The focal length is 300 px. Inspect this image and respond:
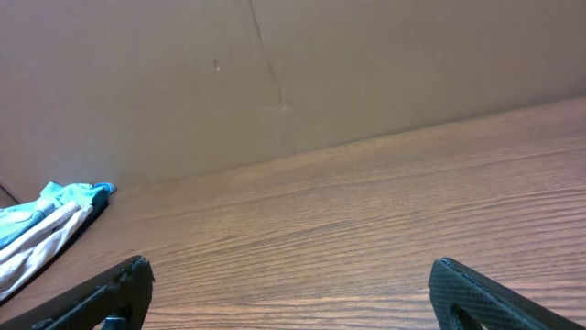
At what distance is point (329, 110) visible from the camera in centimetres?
59.6

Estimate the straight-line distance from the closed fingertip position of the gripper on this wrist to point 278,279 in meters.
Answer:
0.271

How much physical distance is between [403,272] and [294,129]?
386 mm

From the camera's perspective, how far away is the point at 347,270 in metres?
0.329

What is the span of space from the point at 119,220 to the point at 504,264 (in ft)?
2.136

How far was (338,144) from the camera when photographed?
0.632 m

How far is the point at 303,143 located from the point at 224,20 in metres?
0.280

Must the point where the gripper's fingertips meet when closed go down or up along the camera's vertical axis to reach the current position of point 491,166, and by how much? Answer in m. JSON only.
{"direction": "up", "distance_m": 0.031}

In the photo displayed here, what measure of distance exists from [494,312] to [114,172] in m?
0.836

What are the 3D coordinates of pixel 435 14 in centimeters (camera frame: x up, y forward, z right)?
(25.0, 49.2, 24.2)

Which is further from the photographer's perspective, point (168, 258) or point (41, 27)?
point (41, 27)

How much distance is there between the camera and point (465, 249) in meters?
0.308

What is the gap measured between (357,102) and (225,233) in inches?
13.68

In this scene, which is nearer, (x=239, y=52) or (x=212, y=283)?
(x=212, y=283)

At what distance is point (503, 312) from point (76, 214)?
0.737 m

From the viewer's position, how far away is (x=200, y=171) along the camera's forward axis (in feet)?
2.326

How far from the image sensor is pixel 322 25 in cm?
51.8

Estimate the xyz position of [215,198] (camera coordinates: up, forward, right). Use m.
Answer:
(-0.067, 0.578, -0.145)

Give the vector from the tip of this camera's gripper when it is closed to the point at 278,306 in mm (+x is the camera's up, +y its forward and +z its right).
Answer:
(-116, 218, -12)

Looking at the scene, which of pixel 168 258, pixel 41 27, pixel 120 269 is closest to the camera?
pixel 120 269

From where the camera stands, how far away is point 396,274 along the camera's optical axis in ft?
1.004

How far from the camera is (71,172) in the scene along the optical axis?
76.2 cm

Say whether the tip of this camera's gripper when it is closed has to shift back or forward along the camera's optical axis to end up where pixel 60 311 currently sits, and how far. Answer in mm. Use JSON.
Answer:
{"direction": "back", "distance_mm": 35}

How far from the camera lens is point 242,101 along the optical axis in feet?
1.990

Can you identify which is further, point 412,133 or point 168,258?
point 412,133

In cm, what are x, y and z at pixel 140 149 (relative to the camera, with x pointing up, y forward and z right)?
(3.3, 69.7, -35.3)

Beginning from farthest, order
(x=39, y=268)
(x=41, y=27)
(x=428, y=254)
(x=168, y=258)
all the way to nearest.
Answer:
(x=41, y=27) → (x=39, y=268) → (x=168, y=258) → (x=428, y=254)
